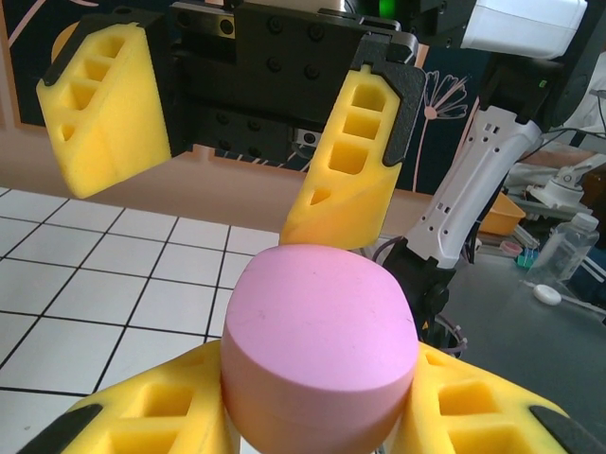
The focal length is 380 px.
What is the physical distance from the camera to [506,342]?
0.60 metres

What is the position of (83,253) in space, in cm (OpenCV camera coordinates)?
(-33.3, 3.8, 56.9)

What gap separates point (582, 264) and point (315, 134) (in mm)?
885

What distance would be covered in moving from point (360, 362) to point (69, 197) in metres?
0.84

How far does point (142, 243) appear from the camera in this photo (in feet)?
2.05

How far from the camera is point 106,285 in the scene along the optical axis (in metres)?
0.52

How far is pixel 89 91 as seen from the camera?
0.13 m

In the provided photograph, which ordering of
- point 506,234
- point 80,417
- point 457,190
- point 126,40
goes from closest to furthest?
point 80,417 → point 126,40 → point 457,190 → point 506,234

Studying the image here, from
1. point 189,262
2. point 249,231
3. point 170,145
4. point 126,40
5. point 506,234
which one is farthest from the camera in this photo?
point 506,234

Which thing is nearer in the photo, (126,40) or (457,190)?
(126,40)

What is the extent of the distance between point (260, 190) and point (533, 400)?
2.408ft

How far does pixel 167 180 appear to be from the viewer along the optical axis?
75.2 cm

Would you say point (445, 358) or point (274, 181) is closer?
point (445, 358)

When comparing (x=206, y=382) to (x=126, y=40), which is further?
(x=126, y=40)

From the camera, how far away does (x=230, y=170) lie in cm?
75.4

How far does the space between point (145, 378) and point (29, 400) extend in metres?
0.40

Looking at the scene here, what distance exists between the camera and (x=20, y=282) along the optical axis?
0.49 meters

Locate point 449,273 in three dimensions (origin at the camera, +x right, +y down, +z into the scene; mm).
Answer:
(187, 56, 471)

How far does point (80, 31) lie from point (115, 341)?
39.9 cm

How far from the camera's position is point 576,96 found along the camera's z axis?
396 millimetres

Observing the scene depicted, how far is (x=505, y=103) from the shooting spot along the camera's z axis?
416mm

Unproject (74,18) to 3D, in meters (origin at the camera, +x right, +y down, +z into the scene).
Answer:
(-0.372, -0.346, 0.608)

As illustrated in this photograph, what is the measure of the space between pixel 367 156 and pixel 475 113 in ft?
1.31
